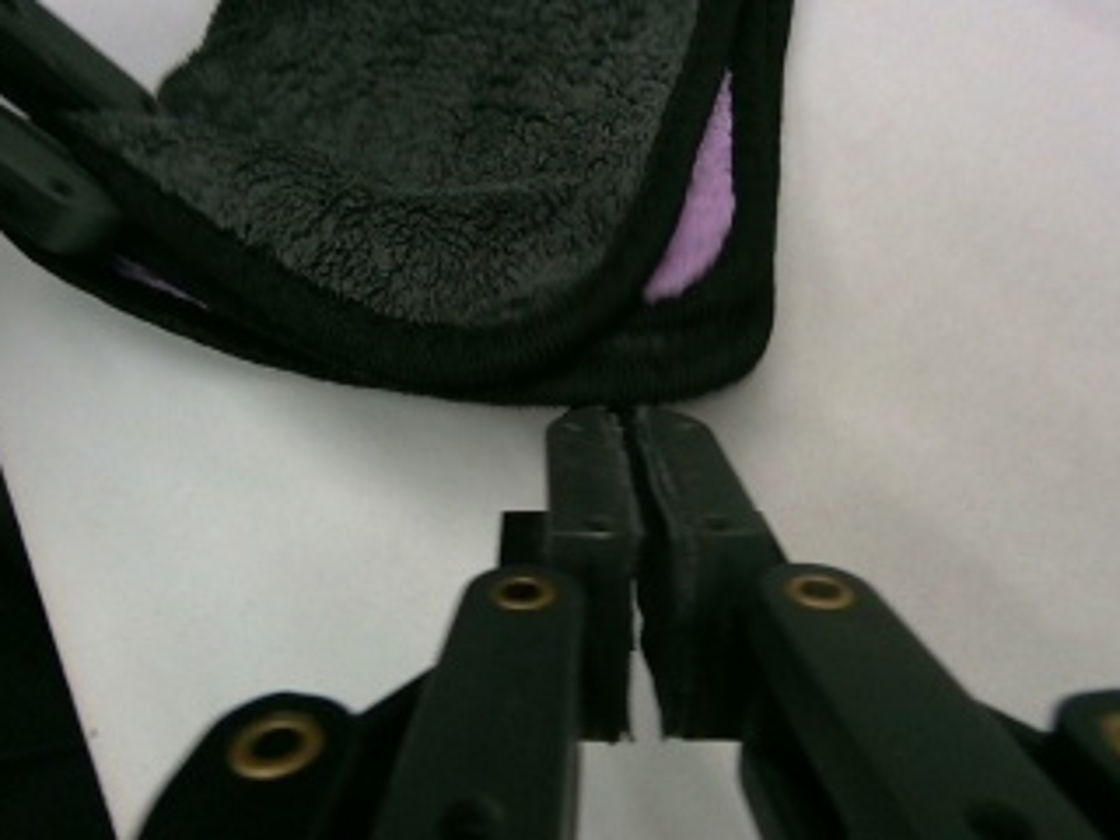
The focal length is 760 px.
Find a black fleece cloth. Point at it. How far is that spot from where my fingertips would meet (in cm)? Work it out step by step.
Where the fingertips would meet: at (615, 463), depth ≈ 11.2 cm
Black fleece cloth: at (400, 180), depth ≈ 16.1 cm
Ahead = object depth - fingertip depth = 16.1 - 11.2 = 4.9 cm
Right of the fingertips ≈ -4.2 cm
Down from the fingertips ≈ -5.7 cm
Straight-line distance = √(ahead² + right² + down²) = √(4.9² + (-4.2)² + (-5.7)²) = 8.6 cm
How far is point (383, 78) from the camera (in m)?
0.18
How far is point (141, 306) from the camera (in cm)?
15.8
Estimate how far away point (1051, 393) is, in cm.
14.2
